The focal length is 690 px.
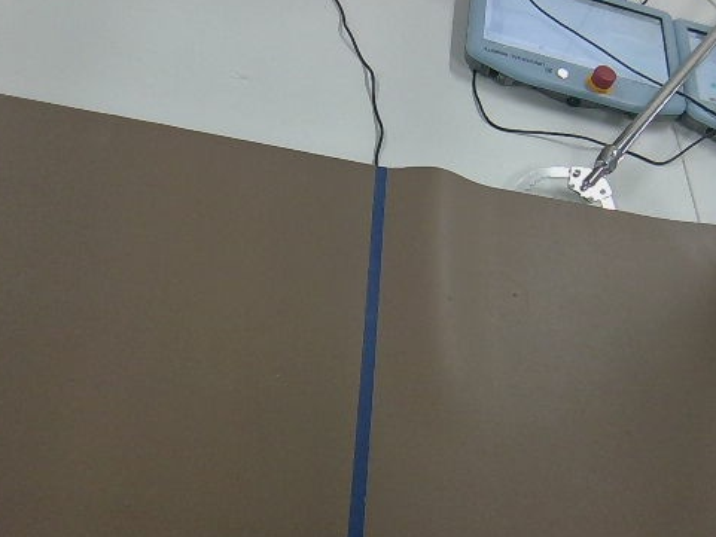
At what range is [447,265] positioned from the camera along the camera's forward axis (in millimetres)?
571

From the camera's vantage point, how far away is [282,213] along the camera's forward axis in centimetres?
57.0

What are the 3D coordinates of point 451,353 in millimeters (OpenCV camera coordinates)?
(72, 65, 525)

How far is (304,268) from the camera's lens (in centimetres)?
54.3

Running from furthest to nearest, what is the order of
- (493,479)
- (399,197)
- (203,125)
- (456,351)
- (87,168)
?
1. (203,125)
2. (399,197)
3. (87,168)
4. (456,351)
5. (493,479)

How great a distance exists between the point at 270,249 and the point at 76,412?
0.185m

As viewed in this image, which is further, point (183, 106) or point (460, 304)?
point (183, 106)

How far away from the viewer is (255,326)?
50.7 centimetres

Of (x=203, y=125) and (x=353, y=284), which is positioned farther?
(x=203, y=125)

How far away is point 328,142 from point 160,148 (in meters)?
0.232

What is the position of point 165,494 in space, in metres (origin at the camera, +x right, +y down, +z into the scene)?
(-0.119, 0.141, 0.430)

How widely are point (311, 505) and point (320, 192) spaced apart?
0.263 meters

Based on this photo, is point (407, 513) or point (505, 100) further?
point (505, 100)

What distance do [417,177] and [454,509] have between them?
0.953 ft

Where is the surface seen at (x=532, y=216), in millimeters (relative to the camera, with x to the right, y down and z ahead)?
(157, -47, 619)

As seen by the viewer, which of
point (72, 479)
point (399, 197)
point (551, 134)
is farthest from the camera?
point (551, 134)

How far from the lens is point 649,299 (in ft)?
1.939

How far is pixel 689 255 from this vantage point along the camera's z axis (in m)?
0.629

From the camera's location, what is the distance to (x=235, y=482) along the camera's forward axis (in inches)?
17.38

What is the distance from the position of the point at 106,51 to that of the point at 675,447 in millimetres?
696

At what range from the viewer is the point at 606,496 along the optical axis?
481mm

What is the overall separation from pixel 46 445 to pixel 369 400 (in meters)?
0.210

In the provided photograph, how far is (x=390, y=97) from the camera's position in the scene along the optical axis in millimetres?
832
